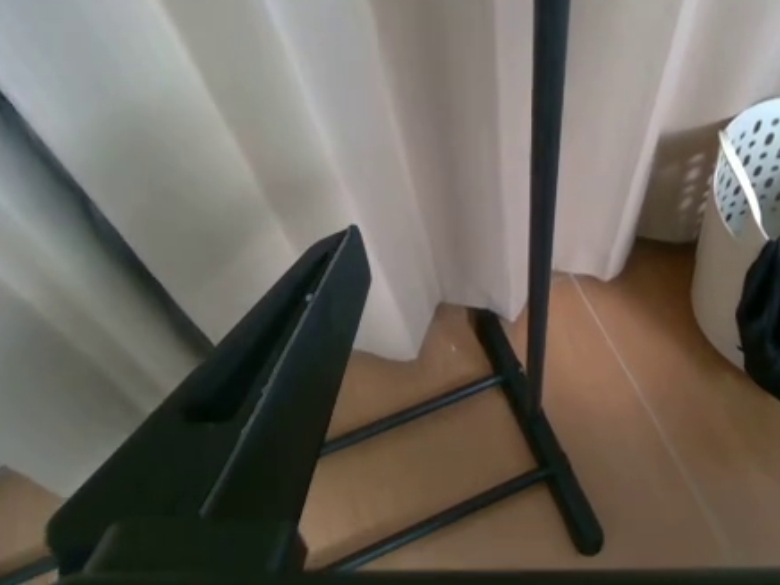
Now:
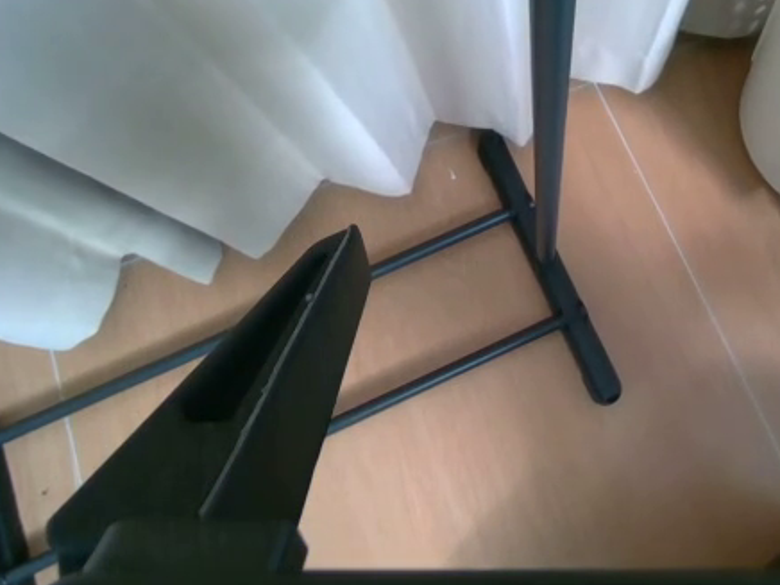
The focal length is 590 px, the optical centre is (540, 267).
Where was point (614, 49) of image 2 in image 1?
[586, 246]
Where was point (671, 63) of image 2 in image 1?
[634, 259]
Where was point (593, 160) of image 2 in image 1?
[571, 336]
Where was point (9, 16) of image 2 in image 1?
[178, 189]
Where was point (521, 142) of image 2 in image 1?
[512, 318]
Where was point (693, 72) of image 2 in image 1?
[653, 273]
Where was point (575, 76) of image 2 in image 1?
[556, 263]
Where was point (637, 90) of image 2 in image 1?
[607, 278]
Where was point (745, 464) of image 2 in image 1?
out of view
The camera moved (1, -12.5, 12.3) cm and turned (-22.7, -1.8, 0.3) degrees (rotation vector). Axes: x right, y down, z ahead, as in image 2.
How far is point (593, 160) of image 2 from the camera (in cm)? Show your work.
Same point in image 1: (571, 336)
Lens distortion: small
Corrected for the turn = (571, 336) rotated by (22.7, 1.8, -0.3) degrees = (591, 97)
Disparity in y = 97 − 160 = -63 px
Pixels from centre = 97 − 267 = -170 px
Depth = (focal length × move down − pixels from centre × move ahead) / disparity = (590 × (-12.5) − (-170) × 12.3) / (-63) = (-7375 − (-2091)) / (-63) = -5284 / (-63) = 83.9 cm
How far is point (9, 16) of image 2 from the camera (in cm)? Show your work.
Same point in image 1: (178, 189)
Lens distortion: small
Corrected for the turn = (178, 189) rotated by (22.7, 1.8, -0.3) degrees = (152, -70)
Disparity in x = 152 − 9 = 143 px
Pixels from centre = 152 − 540 = -388 px
Depth = (focal length × move right − pixels from centre × move ahead) / disparity = (590 × 1 − (-388) × 12.3) / 143 = (590 − (-4772.4)) / 143 = 5362.4 / 143 = 37.5 cm
